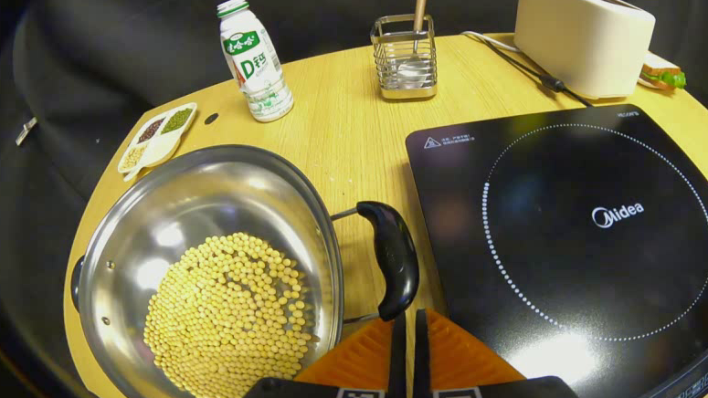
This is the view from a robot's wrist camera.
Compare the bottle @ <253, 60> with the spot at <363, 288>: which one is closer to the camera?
That's the spot at <363, 288>.
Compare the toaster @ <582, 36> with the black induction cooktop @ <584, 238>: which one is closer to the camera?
That's the black induction cooktop.
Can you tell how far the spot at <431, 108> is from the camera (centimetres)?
Roughly 32.4 centimetres.
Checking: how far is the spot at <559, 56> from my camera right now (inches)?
10.6 inches.
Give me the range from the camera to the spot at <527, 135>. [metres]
Approximately 0.197 metres.
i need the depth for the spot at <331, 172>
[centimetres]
Around 29.6 centimetres.
